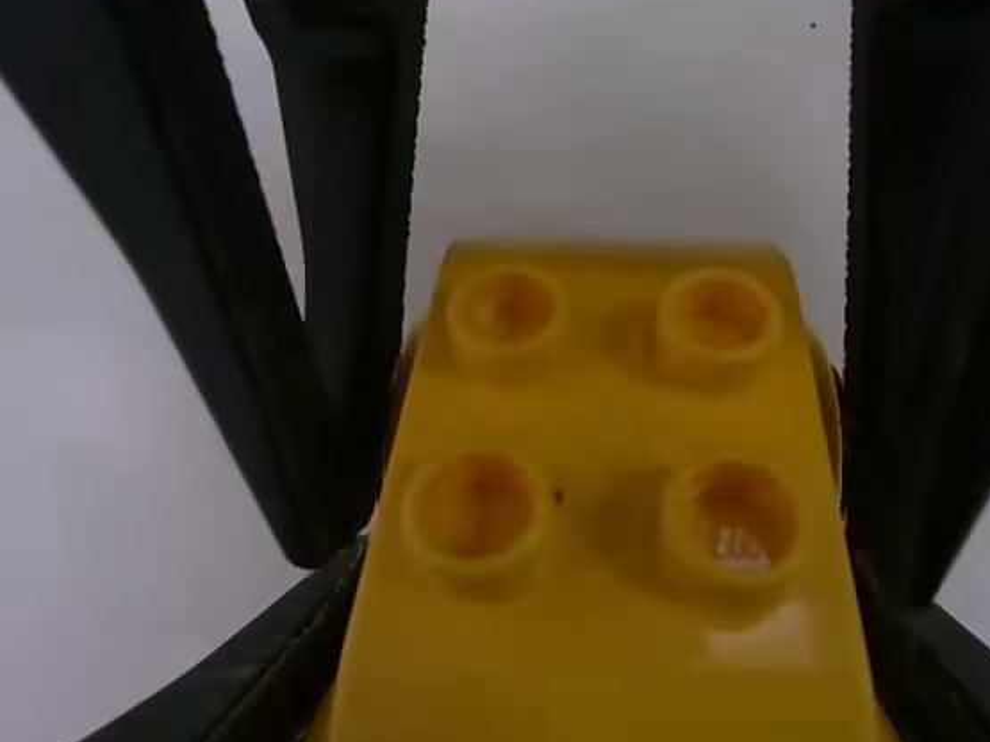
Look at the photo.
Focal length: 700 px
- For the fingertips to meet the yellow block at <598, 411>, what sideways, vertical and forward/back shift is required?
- The TCP reaches the yellow block at <598, 411> after a tool-frame translation of 0.1 cm to the right, 4.1 cm up and 2.1 cm back.
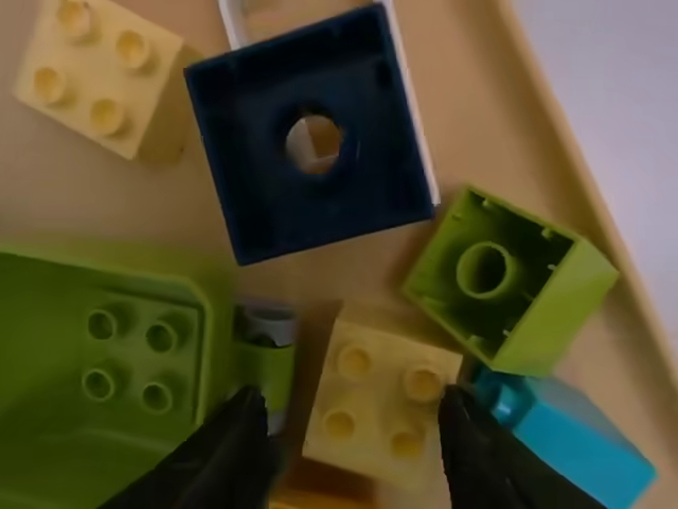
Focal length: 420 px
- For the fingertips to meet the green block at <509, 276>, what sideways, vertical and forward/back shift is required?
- The TCP reaches the green block at <509, 276> after a tool-frame translation of 3.4 cm to the right, 3.0 cm up and 0.9 cm forward.
